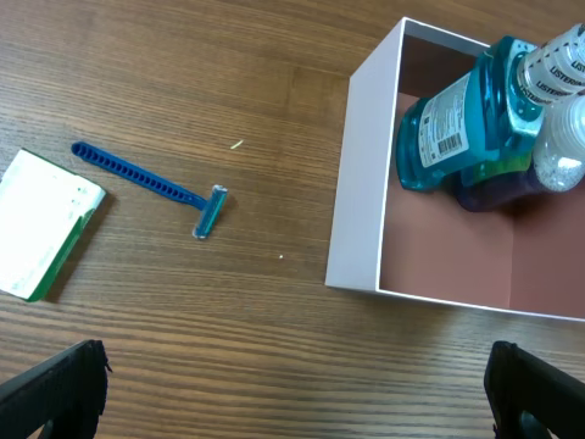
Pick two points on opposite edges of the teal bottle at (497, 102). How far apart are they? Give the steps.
Physical span ≈ 6.4 cm
Edge pixels: (472, 69), (531, 148)
Span in pixels = √((531 − 472)² + (148 − 69)²) = 99 px
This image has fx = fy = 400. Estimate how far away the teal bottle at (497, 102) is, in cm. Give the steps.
Distance = focal length × physical span ÷ span in pixels = 400 × 6.4 ÷ 99 = 25.9 cm
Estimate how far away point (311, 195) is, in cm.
33.5
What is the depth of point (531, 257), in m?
0.360
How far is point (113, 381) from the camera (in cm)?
27.9
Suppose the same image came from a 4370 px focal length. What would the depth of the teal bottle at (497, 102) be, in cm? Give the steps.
Distance = focal length × physical span ÷ span in pixels = 4370 × 6.4 ÷ 99 = 282.5 cm
